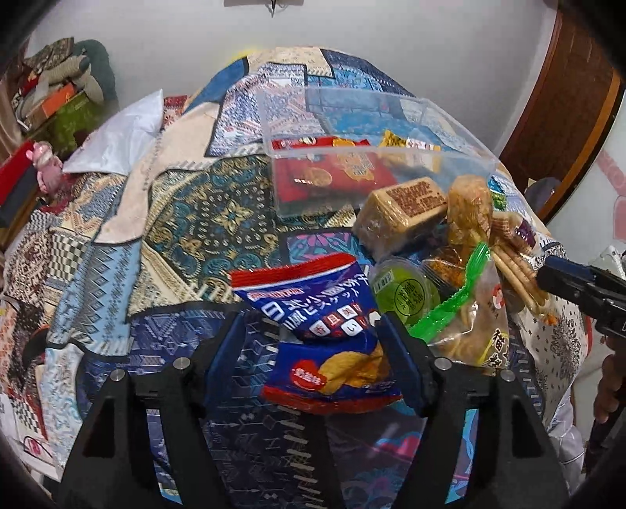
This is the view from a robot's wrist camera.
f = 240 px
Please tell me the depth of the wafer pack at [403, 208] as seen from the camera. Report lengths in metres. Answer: 0.161 metres
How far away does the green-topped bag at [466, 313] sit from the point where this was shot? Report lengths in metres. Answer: 0.113 metres
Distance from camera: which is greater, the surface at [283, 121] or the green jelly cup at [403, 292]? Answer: the surface at [283, 121]
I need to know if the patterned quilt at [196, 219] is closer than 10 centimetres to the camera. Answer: no
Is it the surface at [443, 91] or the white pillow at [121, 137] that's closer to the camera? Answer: the white pillow at [121, 137]
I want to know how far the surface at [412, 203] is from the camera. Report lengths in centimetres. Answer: 16.6 centimetres
